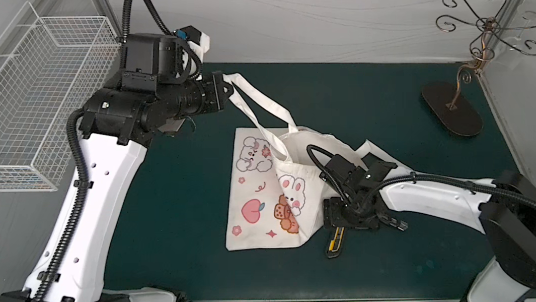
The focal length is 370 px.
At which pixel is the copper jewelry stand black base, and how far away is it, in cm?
(440, 99), 111.1 cm
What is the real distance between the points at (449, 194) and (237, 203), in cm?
54.7
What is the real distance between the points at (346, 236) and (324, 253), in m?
0.07
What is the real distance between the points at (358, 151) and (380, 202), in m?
0.30
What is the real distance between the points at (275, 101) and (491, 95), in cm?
82.8
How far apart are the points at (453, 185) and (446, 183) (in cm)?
1.9
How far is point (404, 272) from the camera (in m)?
0.82
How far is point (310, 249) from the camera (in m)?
0.85
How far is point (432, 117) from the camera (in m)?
1.11
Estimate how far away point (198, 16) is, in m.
1.12
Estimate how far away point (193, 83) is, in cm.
59.4
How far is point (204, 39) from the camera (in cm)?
63.3
